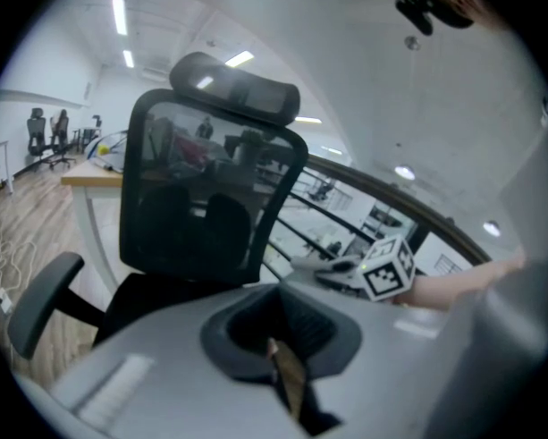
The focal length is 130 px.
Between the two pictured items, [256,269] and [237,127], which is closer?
[237,127]

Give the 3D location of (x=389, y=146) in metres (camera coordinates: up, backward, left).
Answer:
(2.127, -2.904, -3.373)

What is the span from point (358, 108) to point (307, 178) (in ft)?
7.507

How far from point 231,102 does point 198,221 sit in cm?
33.9

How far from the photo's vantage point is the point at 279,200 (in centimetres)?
40.3

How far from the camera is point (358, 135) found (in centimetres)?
266.6

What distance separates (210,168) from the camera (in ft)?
1.038

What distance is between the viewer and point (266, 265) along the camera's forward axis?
3.058 feet

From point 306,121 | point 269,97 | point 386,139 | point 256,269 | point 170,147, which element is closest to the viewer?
point 170,147

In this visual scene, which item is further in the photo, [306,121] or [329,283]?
[306,121]

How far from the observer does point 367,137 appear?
2.878m

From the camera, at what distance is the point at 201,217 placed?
0.335 metres

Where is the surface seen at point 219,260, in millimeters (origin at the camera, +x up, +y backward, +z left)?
(-127, -388, 167)

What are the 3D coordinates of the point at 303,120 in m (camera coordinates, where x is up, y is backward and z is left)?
(3.281, -3.776, -0.978)

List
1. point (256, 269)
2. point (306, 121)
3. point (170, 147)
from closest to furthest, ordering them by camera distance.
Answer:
point (170, 147) → point (256, 269) → point (306, 121)

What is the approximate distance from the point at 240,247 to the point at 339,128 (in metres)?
3.127

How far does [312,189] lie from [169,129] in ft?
13.483

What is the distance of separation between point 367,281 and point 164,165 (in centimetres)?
49.3

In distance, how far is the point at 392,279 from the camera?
0.496 ft

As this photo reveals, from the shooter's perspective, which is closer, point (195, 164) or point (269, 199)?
point (195, 164)

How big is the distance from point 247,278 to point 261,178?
33.9 cm

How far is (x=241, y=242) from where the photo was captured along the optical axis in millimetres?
395

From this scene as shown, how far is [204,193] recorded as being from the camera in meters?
0.324
